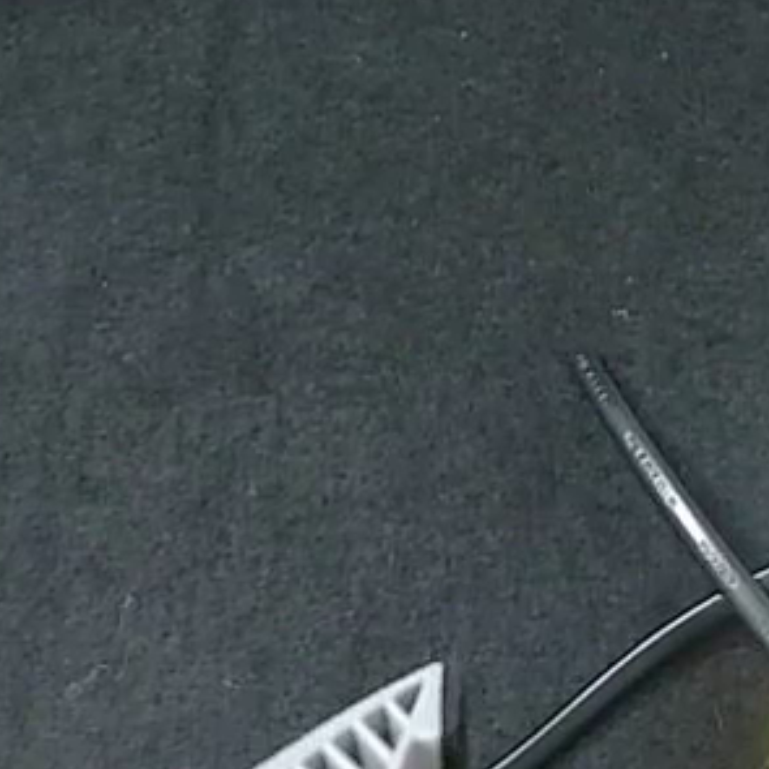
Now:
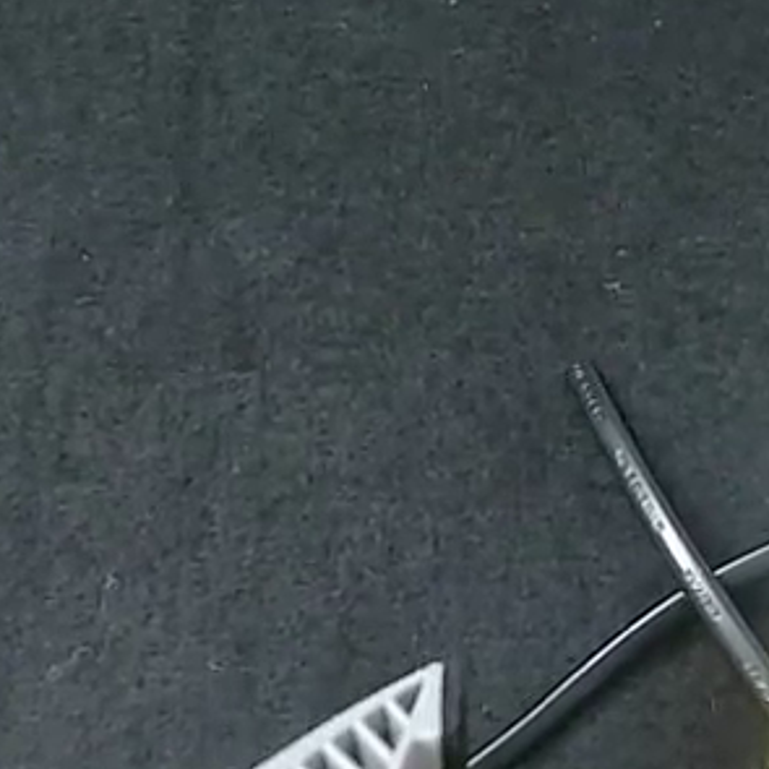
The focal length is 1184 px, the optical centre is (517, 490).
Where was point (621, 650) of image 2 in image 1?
[629, 669]
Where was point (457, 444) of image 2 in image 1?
[468, 467]
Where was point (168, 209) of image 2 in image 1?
[185, 237]
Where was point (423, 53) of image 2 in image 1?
[435, 85]
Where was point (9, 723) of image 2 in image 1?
[28, 739]
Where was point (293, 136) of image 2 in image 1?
[308, 166]
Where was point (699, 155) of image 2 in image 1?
[705, 185]
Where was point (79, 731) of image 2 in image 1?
[97, 747]
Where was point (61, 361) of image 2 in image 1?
[81, 384]
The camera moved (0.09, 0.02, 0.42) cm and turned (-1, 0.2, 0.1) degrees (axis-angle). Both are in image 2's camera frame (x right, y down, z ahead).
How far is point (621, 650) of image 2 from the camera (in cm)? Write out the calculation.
Same point in image 1: (629, 669)
Lens distortion: small
With the camera's turn undone = (629, 669) rotated by (1, -0.2, -0.1) degrees = (625, 648)
Disparity in x = 625 - 621 = 4 px, too small to triangulate
Estimated depth: about 17.7 cm
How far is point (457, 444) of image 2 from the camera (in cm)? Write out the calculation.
Same point in image 1: (468, 467)
Lens distortion: small
With the camera's turn undone = (468, 467) rotated by (1, -0.2, -0.1) degrees = (464, 446)
Disparity in x = 464 - 457 = 7 px, too small to triangulate
Estimated depth: about 19.5 cm
